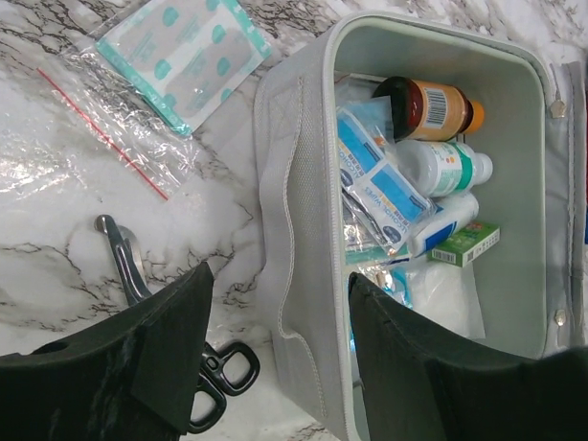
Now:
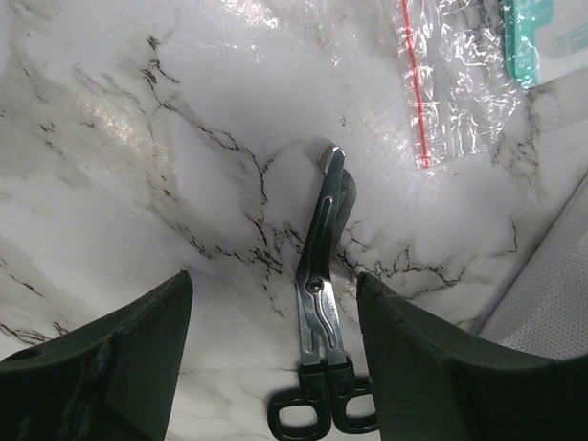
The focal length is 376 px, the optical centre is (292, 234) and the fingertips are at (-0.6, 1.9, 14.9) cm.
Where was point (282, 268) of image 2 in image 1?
[118, 307]
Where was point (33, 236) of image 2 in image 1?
out of view
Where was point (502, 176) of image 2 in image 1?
[213, 183]
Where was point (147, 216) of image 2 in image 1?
out of view
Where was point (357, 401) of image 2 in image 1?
[230, 366]
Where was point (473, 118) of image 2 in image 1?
[173, 162]
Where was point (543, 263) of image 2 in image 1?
[271, 215]
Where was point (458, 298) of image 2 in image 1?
[242, 262]
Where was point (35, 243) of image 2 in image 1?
out of view
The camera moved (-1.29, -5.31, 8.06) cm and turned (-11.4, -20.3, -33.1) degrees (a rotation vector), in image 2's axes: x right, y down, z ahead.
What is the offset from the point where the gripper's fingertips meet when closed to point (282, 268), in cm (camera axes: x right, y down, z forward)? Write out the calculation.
Match in image 1: (118, 307)
Lens distortion: small
Without the rotation = (118, 307) rotated by (11.4, 20.3, 33.1) degrees = (266, 170)
Parallax in y = 170 − 268 = -98 px
Pixels from centre = 170 − 234 = -64 px
Depth = (focal length × move down − pixels from centre × move ahead) / parallax = (376 × (-5.31) − (-64) × 8.06) / (-98) = (-1996.56 − (-515.84)) / (-98) = -1480.72 / (-98) = 15.1 cm
Right of the camera = (x − centre x) × depth / focal length = (282 − 292) × 15.1 / 376 = -0.4 cm
Down from the camera = (y − centre y) × depth / focal length = (268 − 234) × 15.1 / 376 = 1.4 cm
From the fingertips = (right, down, depth) − fingertips = (-0.4, 1.4, 15.1) − (-0.6, 1.9, 14.9) = (0.2, -0.5, 0.2) cm
If I closed now, would that point be between the fingertips? maybe
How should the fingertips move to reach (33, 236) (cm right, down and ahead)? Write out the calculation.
Match in image 1: out of view, so can't triangulate
Estimated depth ≈ 14.0 cm
Right of the camera ≈ -9.8 cm
Down from the camera ≈ 0.1 cm
From the fingertips = (right, down, depth) − fingertips = (-9.8, 0.1, 14.0) − (-0.6, 1.9, 14.9) = (-9.2, -1.8, -0.9) cm
If I closed now, would that point be between the fingertips? no
